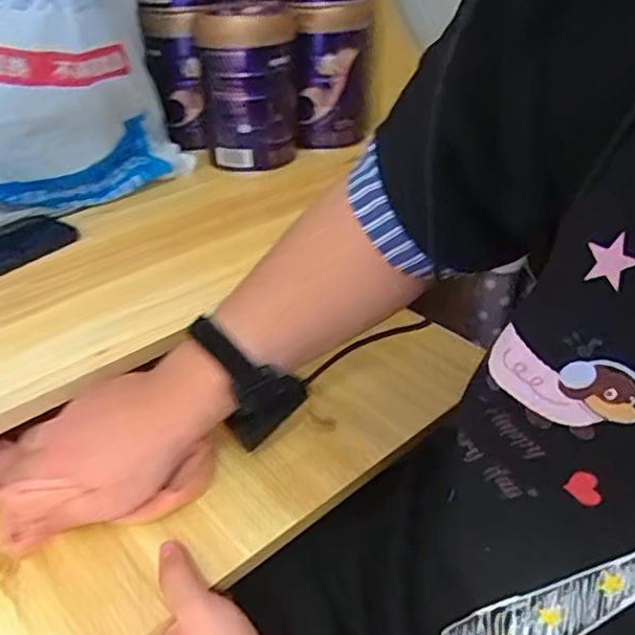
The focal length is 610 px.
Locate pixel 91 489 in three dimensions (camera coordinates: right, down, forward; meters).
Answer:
(-0.162, 0.123, 0.427)

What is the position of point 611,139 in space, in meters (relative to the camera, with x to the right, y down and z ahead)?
(0.121, -0.073, 0.262)

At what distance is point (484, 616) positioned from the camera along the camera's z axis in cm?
31.7

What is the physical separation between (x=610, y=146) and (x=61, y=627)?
16.61 inches

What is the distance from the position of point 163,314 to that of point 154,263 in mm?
101

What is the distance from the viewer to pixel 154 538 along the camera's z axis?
1.477 feet

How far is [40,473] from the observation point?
44.3 centimetres

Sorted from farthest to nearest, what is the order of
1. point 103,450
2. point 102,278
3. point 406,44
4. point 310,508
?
point 406,44
point 102,278
point 310,508
point 103,450

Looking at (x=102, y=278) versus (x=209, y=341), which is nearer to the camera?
(x=209, y=341)

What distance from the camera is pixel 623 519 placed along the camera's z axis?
0.938ft

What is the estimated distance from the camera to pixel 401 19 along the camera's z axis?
2.899 ft

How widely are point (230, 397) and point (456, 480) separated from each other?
0.173 metres

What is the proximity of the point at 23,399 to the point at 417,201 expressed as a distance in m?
0.322

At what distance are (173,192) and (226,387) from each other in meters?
0.443

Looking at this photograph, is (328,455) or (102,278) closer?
(328,455)

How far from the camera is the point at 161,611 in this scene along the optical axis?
0.402m

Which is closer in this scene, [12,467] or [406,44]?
[12,467]

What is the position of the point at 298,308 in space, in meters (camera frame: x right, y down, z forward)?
(-0.014, -0.006, 0.428)

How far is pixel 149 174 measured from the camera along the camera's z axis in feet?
2.584

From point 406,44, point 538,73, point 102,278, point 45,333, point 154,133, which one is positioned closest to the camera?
point 538,73

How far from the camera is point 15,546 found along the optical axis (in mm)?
426

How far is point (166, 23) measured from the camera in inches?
32.63

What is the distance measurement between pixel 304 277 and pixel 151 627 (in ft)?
0.837
